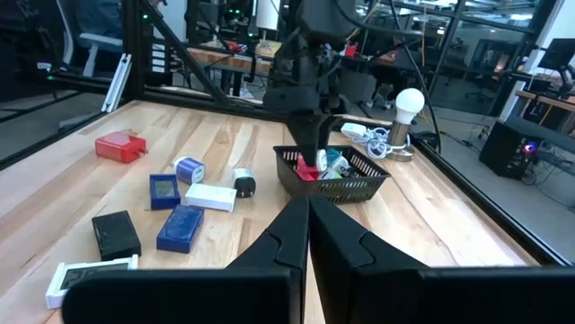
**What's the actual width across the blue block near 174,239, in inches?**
1.4 in

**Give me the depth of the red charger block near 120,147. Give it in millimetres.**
438 mm

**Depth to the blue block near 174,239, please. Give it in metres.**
0.299 m

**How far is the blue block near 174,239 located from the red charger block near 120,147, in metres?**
0.219 m

